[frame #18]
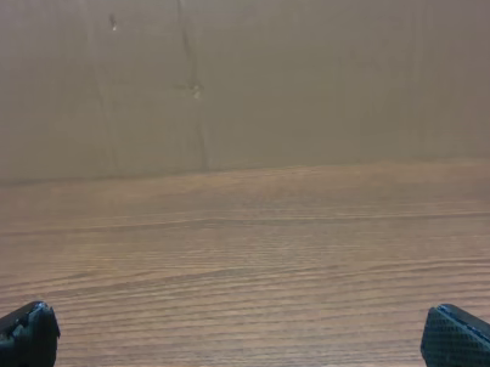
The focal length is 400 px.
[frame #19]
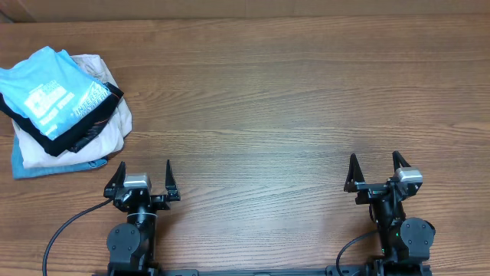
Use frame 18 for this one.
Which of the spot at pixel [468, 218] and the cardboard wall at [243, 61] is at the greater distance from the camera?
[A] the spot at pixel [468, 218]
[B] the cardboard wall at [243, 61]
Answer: [B] the cardboard wall at [243, 61]
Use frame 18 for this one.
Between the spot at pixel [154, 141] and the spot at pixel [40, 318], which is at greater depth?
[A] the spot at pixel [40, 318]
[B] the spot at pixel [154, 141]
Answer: [B] the spot at pixel [154, 141]
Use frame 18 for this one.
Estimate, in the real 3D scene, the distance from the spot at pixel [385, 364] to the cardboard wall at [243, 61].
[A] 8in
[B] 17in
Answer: [B] 17in
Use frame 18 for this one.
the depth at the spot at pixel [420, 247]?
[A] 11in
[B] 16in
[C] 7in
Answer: [B] 16in
